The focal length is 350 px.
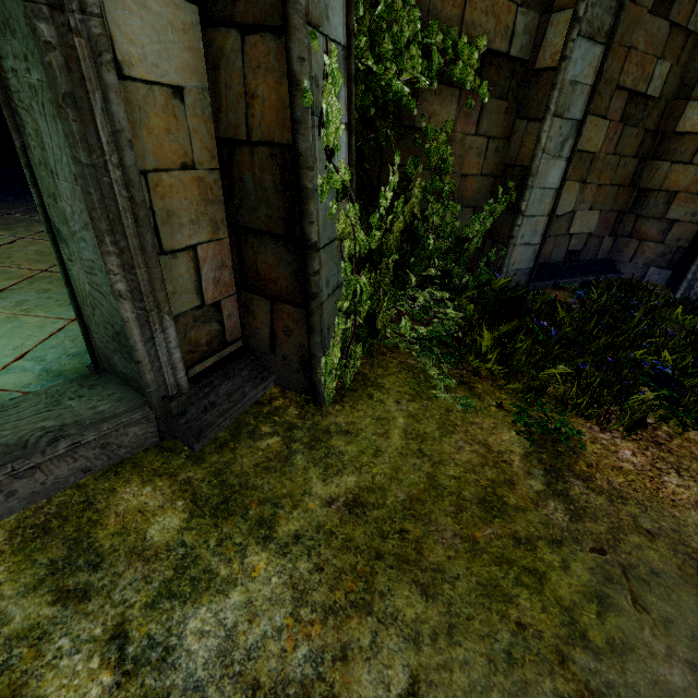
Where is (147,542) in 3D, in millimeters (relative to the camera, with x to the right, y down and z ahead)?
(-1127, 1084, 1954)

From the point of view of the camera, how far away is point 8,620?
161 cm

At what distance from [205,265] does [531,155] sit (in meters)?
4.34

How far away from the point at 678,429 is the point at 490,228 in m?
3.45

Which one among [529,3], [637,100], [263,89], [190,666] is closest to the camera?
[190,666]

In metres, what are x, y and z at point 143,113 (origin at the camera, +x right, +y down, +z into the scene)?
(-1.09, -1.25, 1.85)

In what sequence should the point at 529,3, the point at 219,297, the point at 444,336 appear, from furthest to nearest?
the point at 529,3 > the point at 444,336 > the point at 219,297

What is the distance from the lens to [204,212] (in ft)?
7.75

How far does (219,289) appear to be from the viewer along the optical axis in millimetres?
2672

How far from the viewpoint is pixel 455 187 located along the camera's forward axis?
179 inches

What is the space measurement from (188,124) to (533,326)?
10.7ft

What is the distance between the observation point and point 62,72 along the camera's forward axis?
1489 millimetres

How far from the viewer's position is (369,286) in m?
2.63

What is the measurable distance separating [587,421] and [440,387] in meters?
1.28

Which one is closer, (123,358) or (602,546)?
(602,546)

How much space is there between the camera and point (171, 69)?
1924 millimetres

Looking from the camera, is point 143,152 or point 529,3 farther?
point 529,3

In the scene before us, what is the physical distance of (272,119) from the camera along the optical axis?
2088mm

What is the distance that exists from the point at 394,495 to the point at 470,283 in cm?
313

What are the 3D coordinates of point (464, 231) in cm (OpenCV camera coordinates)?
(154, -157, 468)

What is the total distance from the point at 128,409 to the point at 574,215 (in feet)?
23.2

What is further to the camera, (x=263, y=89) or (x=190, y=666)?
(x=263, y=89)

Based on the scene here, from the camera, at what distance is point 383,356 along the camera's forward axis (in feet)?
11.7
